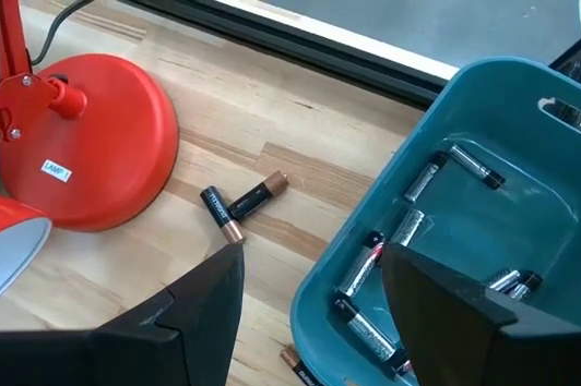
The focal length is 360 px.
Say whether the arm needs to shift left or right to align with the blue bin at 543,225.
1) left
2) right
2)
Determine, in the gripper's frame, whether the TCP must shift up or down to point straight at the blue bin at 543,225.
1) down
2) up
1)
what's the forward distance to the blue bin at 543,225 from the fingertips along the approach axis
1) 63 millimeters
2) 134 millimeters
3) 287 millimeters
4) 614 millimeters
2)
